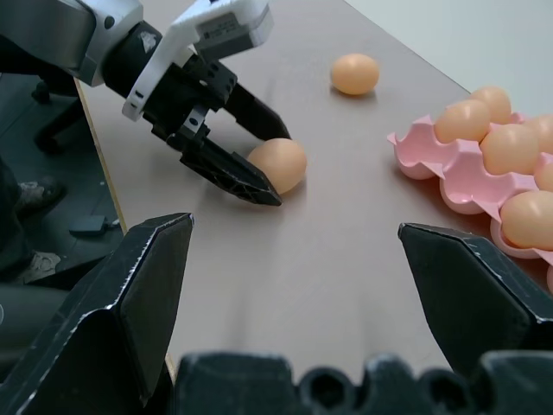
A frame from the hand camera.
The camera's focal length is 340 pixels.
Q1. Which one's further back, the point at (119,184) or the point at (362,81)?
A1. Of the point at (119,184) and the point at (362,81), the one sitting further away is the point at (362,81).

Q2. What's the camera depth reading for the point at (320,207)?
A2. Seen from the camera, the point at (320,207) lies at a depth of 25.3cm.

Q3. Report the depth value at the point at (411,181).
A3. From the look of it, the point at (411,181) is 27.6cm from the camera.

Q4. What distance is the point at (348,195) from the camera at?
A4. From the viewpoint of this photo, the point at (348,195) is 26.2cm away.

Q5. Not the pixel distance, the real one: how far is the point at (254,245) from the point at (119,184)?
A5. The point at (254,245) and the point at (119,184) are 11.2cm apart.

